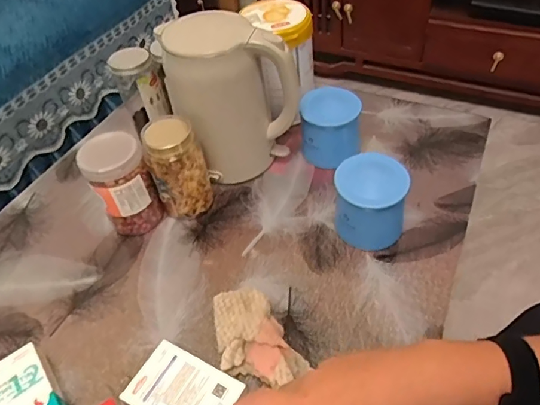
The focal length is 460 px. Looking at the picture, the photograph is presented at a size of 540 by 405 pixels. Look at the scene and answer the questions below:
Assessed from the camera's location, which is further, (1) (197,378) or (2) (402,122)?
(2) (402,122)

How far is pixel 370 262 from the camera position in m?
0.645

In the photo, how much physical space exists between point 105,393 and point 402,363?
1.285 ft

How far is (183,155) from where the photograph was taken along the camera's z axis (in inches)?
26.15

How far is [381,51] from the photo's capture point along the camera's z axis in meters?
1.481

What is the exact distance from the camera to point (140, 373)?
56.1 centimetres

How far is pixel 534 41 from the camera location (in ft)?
4.109

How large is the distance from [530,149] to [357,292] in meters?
1.125

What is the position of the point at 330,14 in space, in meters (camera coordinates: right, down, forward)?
(0.205, -0.633, 1.490)

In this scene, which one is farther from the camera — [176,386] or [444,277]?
[444,277]

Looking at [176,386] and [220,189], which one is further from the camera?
[220,189]

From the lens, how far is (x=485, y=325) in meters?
1.082

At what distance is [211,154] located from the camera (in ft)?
2.447

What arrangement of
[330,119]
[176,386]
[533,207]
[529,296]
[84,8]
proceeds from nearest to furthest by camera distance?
[176,386] → [330,119] → [529,296] → [533,207] → [84,8]

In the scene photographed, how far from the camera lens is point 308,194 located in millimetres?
758

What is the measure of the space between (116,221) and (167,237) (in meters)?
0.076

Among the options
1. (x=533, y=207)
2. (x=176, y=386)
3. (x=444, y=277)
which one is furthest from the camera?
(x=533, y=207)

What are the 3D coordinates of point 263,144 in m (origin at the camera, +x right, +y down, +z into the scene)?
(-0.010, -0.097, 0.763)

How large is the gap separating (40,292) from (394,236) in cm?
50.1

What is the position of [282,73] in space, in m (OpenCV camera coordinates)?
(0.019, -0.184, 0.646)

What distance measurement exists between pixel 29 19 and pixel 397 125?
3.624ft

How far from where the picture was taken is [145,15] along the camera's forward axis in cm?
154.8

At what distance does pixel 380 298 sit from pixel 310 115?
30.4 centimetres
